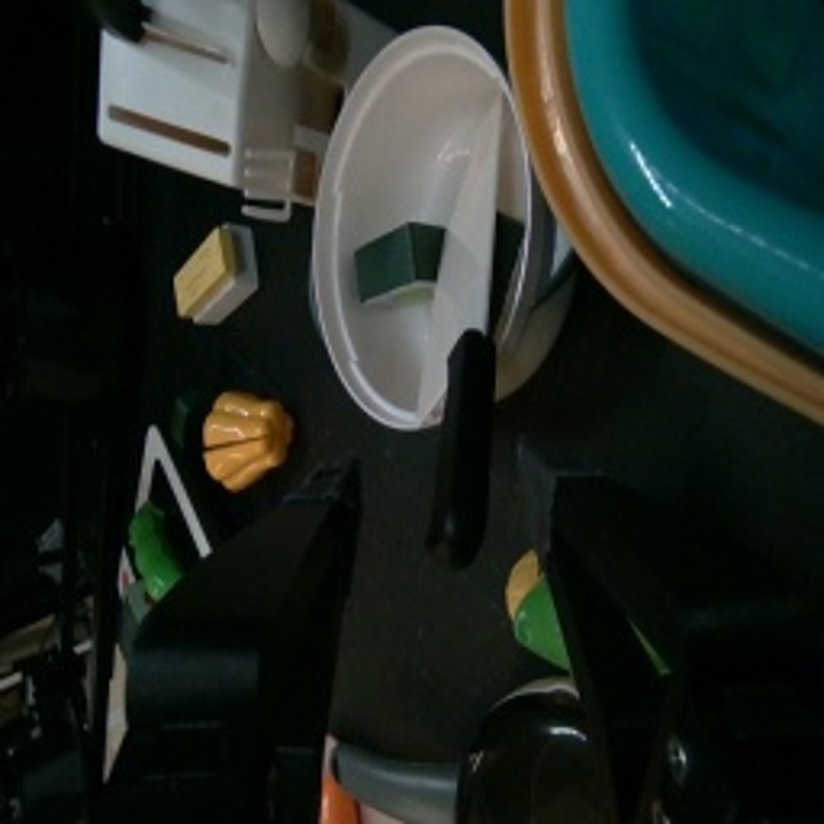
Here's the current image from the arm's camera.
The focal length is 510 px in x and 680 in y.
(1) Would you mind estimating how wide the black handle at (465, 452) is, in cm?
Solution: about 1.4 centimeters
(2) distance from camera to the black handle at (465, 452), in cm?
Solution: about 13.4 centimeters
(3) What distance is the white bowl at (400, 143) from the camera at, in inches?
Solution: about 8.6 inches
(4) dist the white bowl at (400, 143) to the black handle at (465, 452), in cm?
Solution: about 13.0 centimeters
